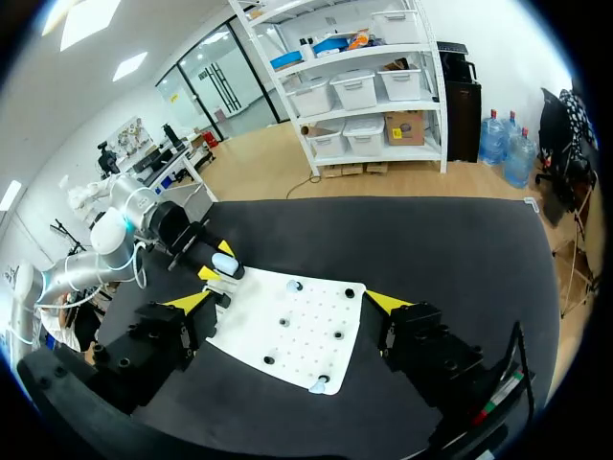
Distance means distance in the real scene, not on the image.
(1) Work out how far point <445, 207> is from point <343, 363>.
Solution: That's roughly 30.4 cm.
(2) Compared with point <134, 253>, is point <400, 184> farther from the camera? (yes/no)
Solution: Yes.
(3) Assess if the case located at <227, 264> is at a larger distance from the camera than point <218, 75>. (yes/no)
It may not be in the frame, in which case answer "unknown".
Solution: No.
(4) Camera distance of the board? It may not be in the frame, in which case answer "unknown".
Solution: Looks like 25.1 cm.
